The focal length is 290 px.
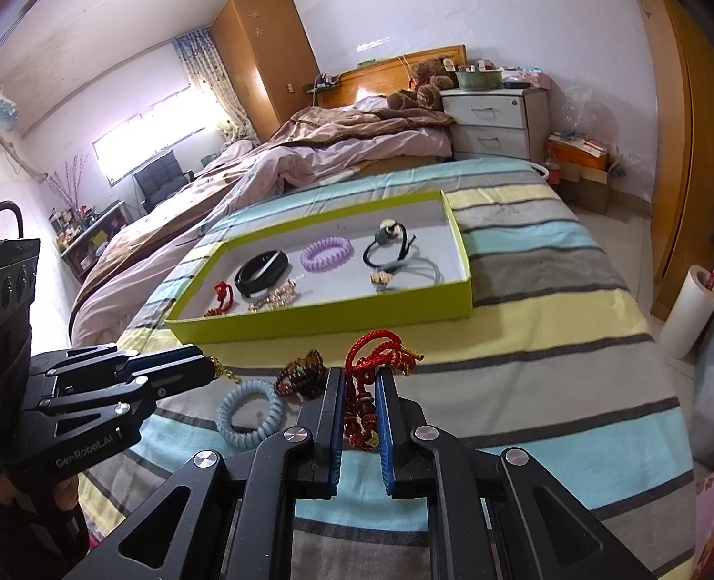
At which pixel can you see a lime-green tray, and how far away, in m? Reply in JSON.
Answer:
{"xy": [321, 320], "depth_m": 0.207}

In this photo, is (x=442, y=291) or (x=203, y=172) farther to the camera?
(x=203, y=172)

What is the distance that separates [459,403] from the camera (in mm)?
147

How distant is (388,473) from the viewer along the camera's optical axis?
0.067m

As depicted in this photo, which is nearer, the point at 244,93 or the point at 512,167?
the point at 512,167

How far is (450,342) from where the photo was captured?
0.181m

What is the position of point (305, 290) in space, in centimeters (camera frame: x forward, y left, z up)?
(26.5, 4.7, 0.0)

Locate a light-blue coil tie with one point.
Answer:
[250,419]

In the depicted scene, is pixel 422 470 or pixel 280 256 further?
pixel 280 256

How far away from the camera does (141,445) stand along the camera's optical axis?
0.172 m

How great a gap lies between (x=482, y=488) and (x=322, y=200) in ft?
1.425

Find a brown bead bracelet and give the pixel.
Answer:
[301, 377]

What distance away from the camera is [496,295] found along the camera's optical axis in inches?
7.79

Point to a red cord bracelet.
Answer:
[376, 361]

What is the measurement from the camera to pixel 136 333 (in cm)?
30.4

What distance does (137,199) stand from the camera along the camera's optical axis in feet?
7.020

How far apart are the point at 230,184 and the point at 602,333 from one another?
1.187 metres

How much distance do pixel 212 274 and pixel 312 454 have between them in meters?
0.311

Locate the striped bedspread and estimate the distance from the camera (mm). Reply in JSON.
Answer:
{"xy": [551, 346], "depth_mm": 151}

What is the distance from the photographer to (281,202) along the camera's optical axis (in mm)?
490

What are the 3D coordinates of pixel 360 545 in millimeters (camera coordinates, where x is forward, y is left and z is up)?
(98, -2, -119)

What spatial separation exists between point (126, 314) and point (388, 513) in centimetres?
83.4
